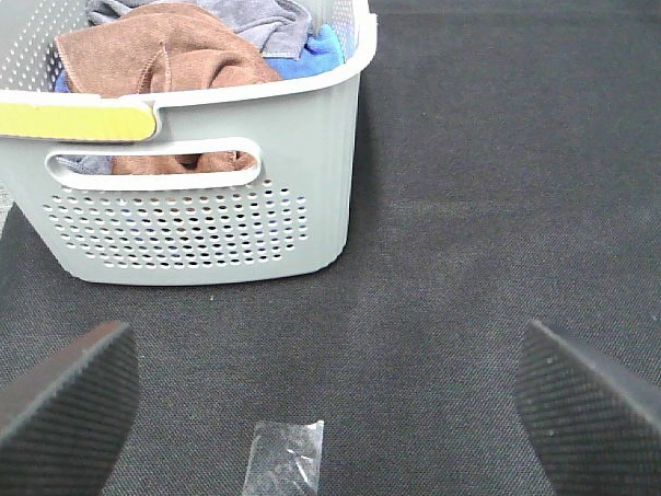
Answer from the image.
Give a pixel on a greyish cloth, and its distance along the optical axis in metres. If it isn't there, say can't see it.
(256, 14), 0.560m
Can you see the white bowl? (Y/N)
N
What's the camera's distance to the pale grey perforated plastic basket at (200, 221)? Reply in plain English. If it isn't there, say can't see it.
The depth is 0.354m.
